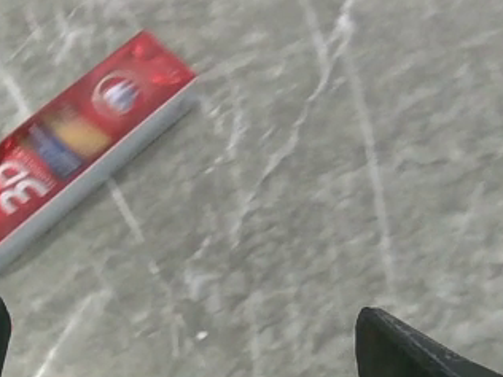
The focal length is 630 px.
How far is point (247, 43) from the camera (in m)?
0.494
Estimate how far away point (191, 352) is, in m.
0.417
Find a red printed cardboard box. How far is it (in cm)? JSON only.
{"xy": [69, 147], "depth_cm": 41.2}
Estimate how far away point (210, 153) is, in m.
0.462
